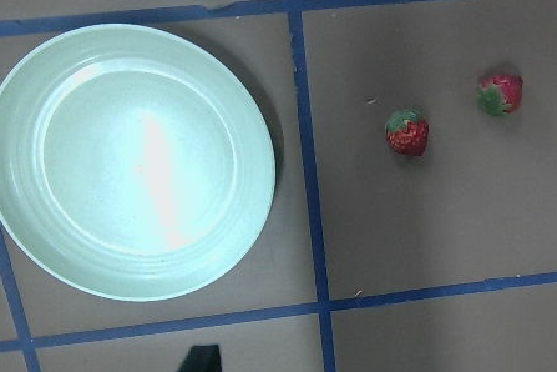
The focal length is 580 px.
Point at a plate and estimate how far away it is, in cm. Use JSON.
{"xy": [128, 157], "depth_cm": 42.5}
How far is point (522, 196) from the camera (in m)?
0.47
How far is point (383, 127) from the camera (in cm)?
44.5
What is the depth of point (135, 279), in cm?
44.1
